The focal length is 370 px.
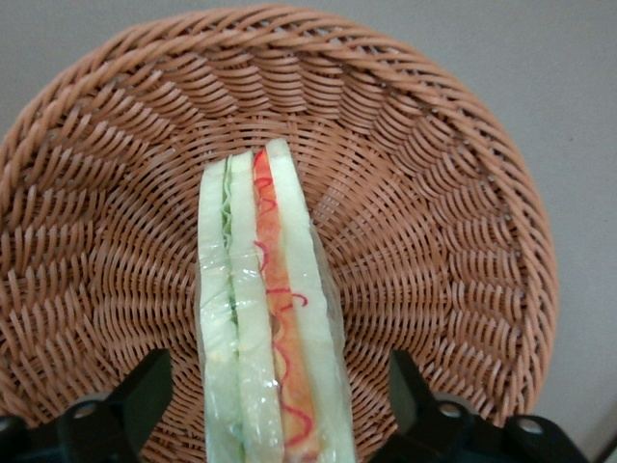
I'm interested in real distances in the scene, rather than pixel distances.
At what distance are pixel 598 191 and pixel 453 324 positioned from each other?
12.3cm

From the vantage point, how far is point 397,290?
22.5cm

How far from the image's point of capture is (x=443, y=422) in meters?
0.099

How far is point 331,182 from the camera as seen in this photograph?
21.5cm

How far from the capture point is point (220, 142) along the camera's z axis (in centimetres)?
21.0

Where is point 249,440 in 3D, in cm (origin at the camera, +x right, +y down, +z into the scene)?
(-2.1, 6.9, 12.6)

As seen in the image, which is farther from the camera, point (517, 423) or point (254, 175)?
point (254, 175)

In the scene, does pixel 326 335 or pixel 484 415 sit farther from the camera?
pixel 484 415

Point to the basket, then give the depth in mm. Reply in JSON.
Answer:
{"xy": [434, 193], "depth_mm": 207}

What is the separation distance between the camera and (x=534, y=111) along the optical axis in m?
0.222

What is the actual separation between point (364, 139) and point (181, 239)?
12.1 cm

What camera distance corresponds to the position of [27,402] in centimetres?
20.4

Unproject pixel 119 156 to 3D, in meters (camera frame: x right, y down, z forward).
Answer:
(-0.105, -0.044, 0.204)

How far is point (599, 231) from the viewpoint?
0.236 meters

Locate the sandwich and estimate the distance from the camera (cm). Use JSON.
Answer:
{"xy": [265, 309], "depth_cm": 14.0}

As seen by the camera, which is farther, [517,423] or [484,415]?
[484,415]

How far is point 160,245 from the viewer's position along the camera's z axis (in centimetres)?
22.3

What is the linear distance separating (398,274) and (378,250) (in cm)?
1.9

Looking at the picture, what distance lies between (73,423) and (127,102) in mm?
143
